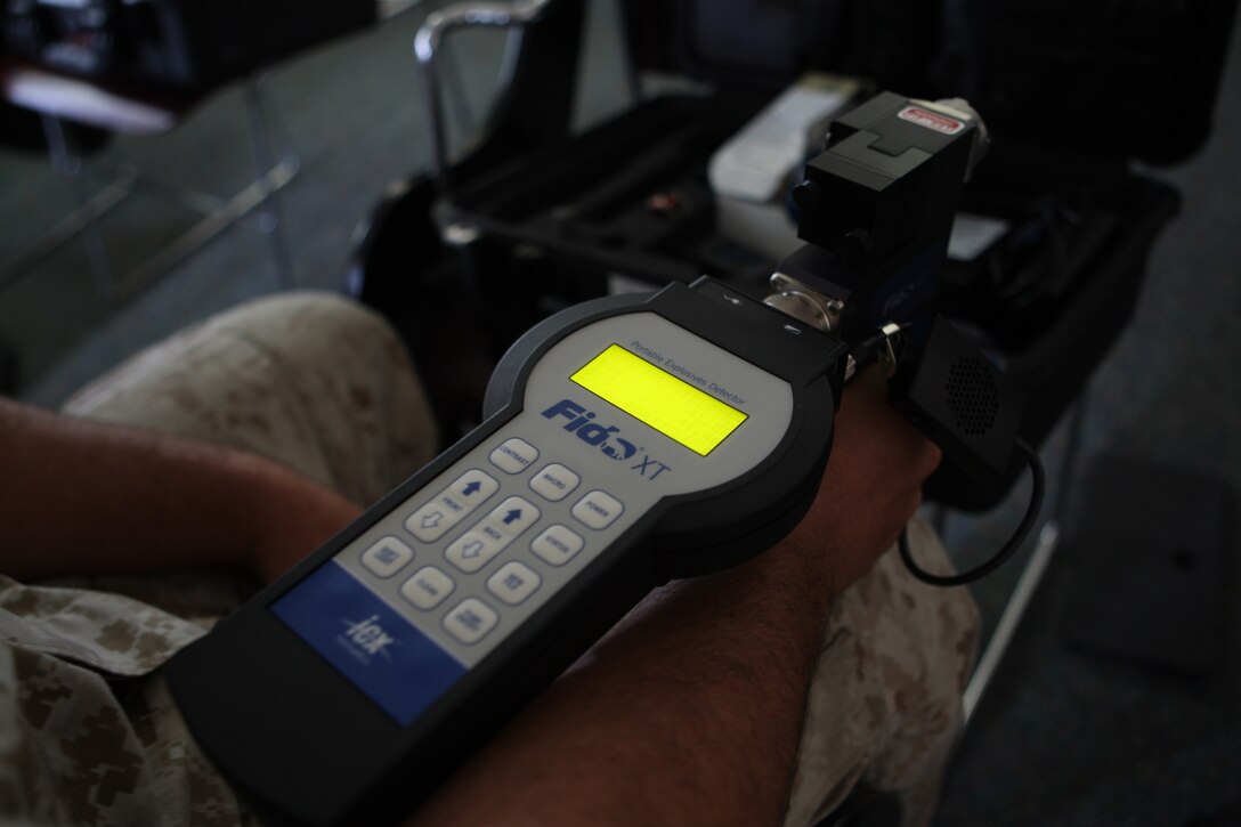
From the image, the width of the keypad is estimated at 2.2 inches.
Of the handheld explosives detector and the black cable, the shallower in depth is the handheld explosives detector.
